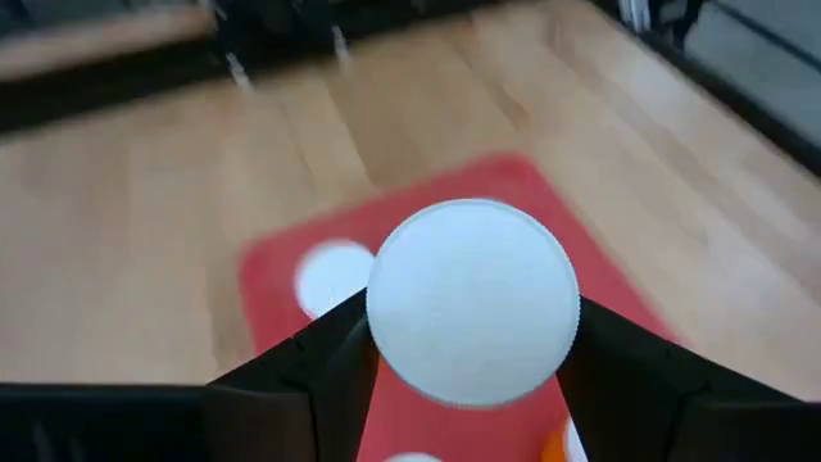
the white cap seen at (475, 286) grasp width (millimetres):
46
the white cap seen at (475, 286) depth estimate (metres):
0.092
